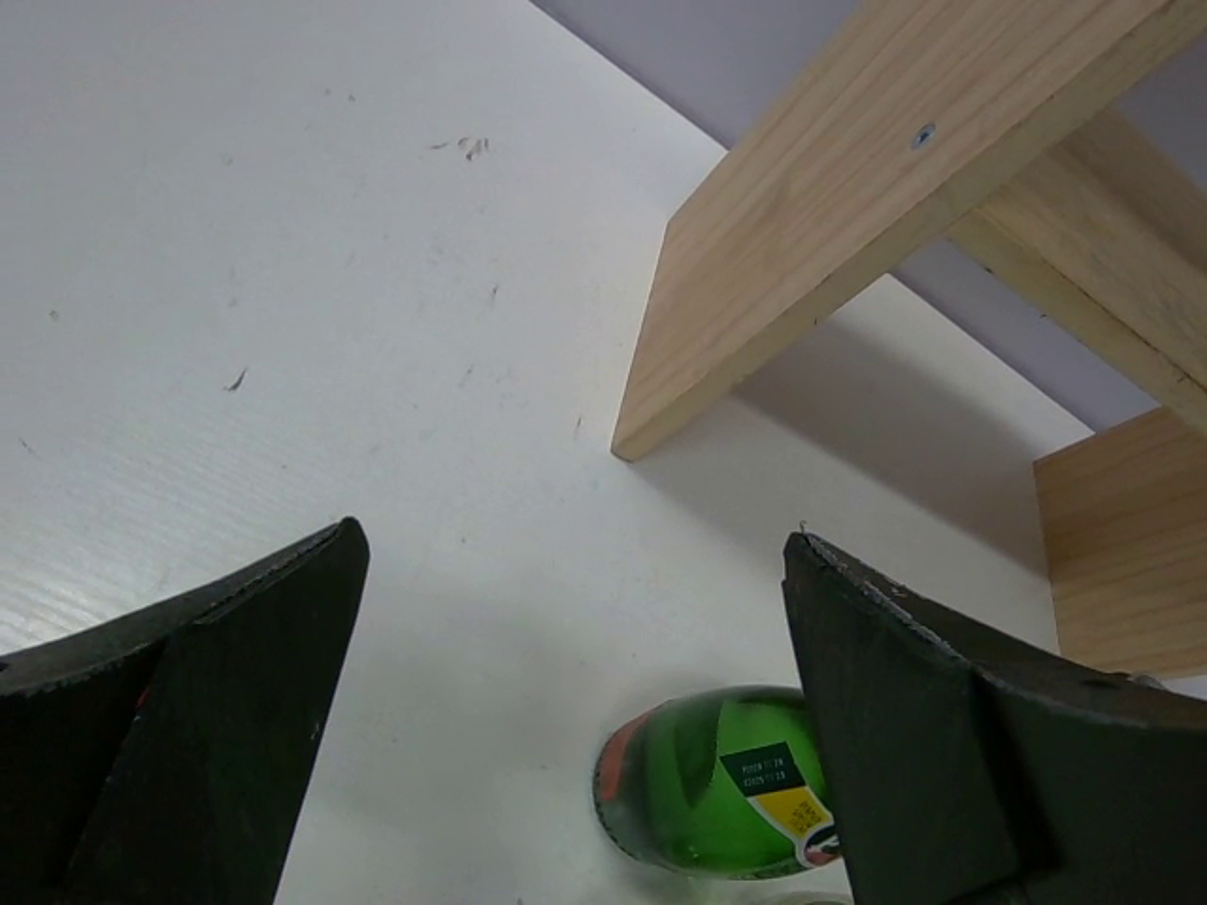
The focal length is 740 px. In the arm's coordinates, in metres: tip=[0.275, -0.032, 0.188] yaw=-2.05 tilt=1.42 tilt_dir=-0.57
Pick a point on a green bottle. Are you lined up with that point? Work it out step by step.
Green bottle: at (727, 781)
Spot straight below the gripper: (351, 699)
Gap right in the image ≈ 0.108 m
Gap up in the image ≈ -0.031 m
Image right, in the arm's axes = (cos(yaw), sin(yaw)) = (cos(-2.05), sin(-2.05)) = (-0.461, -0.887)
Image up, in the arm's axes = (-sin(yaw), cos(yaw)) = (0.887, -0.461)
Move = gap right · image right + gap up · image up = 0.108 · (-0.461, -0.887) + (-0.031) · (0.887, -0.461) = (-0.077, -0.082) m
New position = tip + move = (0.275, -0.032) + (-0.077, -0.082) = (0.198, -0.114) m
Distance to move = √((-0.077)² + (-0.082)²) = 0.112 m
Lined up (within 0.02 m)? 0.112 ≥ 0.02, so no
